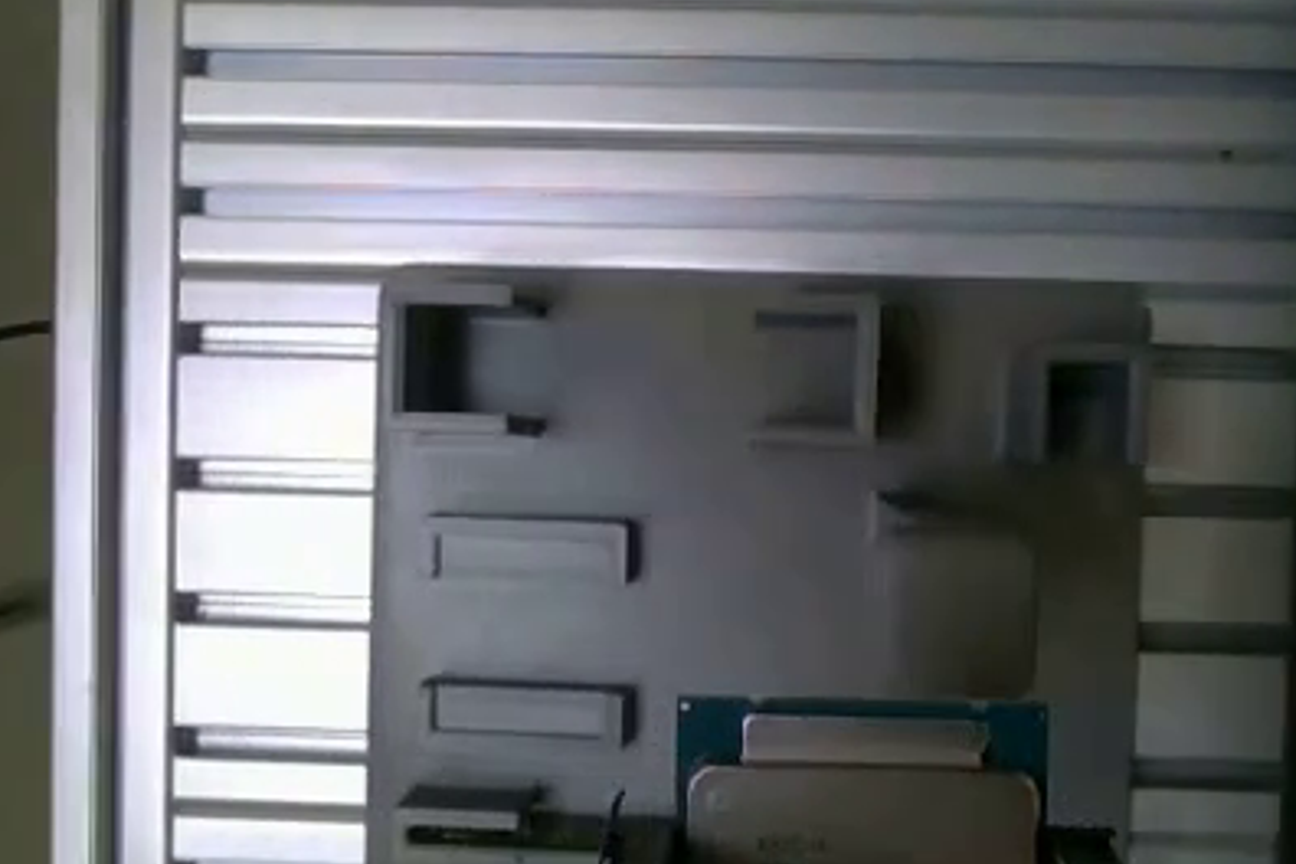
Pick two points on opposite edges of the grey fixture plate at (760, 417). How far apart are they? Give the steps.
True size ≈ 21.7 cm
Edges: (376, 618), (1138, 637)
Size in pixels = √((1138 - 376)² + (637 - 618)²) = 762 px
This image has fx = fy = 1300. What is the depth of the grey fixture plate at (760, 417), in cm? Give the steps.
Distance = focal length × true size / size in pixels = 1300 × 21.7 / 762 = 37.0 cm
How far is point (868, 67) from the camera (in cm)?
36.8
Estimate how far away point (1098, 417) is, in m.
0.35
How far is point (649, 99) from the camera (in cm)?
37.0
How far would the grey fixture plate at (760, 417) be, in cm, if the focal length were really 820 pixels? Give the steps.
Distance = focal length × true size / size in pixels = 820 × 21.7 / 762 = 23.4 cm
